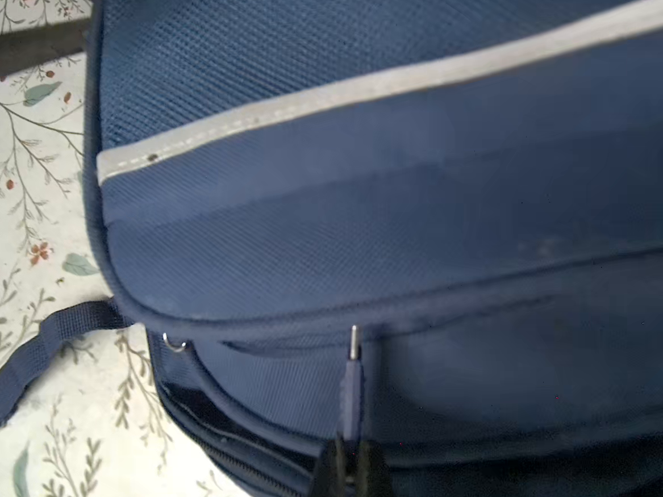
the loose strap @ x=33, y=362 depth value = 229 mm
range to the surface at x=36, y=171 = 284 mm
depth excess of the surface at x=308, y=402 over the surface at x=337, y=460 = 38 mm
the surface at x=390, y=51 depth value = 82 mm
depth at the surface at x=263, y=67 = 90 mm
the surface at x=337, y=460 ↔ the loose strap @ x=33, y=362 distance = 224 mm
